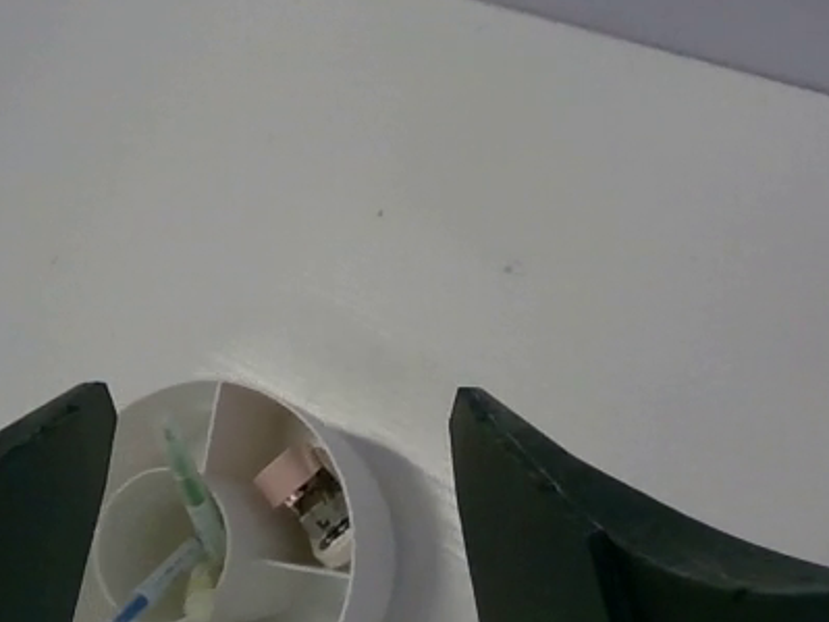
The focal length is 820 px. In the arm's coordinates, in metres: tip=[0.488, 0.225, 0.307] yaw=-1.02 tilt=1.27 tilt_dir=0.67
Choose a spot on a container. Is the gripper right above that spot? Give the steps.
Container: at (370, 566)
Going straight down, the gripper lands at: (500, 543)
Error right in the picture: about -0.044 m
Error up in the picture: about -0.015 m
Picture right, in the arm's axes = (cos(yaw), sin(yaw)) = (cos(-1.02), sin(-1.02)) = (0.523, -0.852)
Picture up, in the arm's axes = (-sin(yaw), cos(yaw)) = (0.852, 0.523)
Move = error right * picture right + error up * picture up = -0.044 * (0.523, -0.852) + (-0.015) * (0.852, 0.523) = (-0.036, 0.030) m
New position = tip + move = (0.488, 0.225) + (-0.036, 0.030) = (0.452, 0.255) m
Length of the move = sqrt((-0.036)^2 + 0.030^2) = 0.047 m
Lined up (within 0.02 m)? 0.047 >= 0.02, so no
